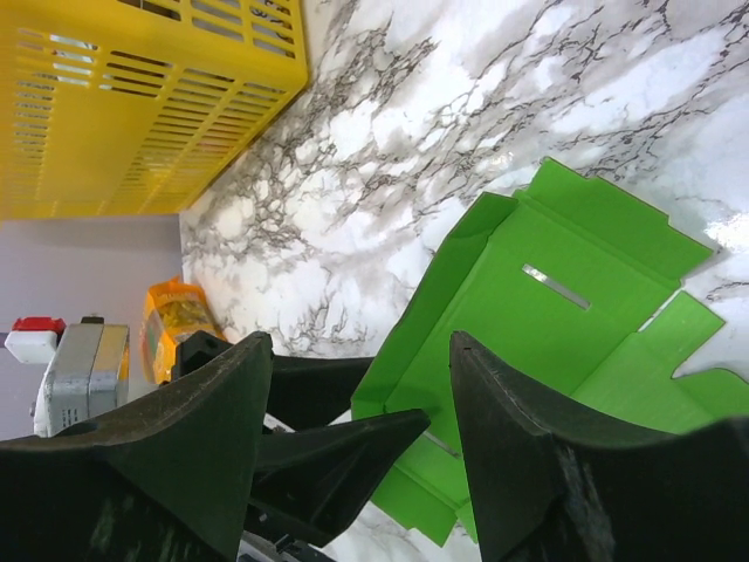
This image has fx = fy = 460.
How far should I advance the hand so its fingertips are level with the yellow basket at (131, 98)?
A) 1523 mm
B) 269 mm
C) 854 mm
D) 479 mm
B

Looking at the gripper, is the yellow basket at (131, 98) off to its left or its right?
A) right
B) left
B

